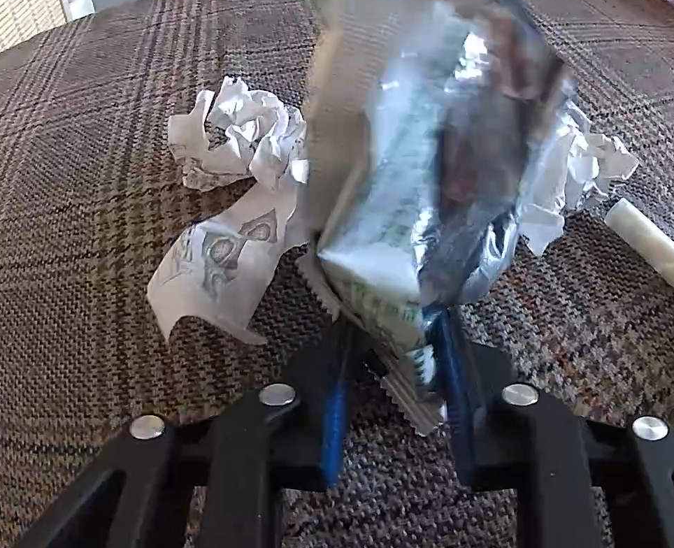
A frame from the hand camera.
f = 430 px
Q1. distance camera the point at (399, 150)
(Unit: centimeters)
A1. 7.6

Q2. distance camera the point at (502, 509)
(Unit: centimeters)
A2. 9.8

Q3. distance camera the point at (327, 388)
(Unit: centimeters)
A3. 8.5

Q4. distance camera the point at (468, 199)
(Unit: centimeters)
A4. 8.3

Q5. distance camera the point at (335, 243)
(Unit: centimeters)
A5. 8.4

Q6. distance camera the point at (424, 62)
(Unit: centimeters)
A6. 6.9

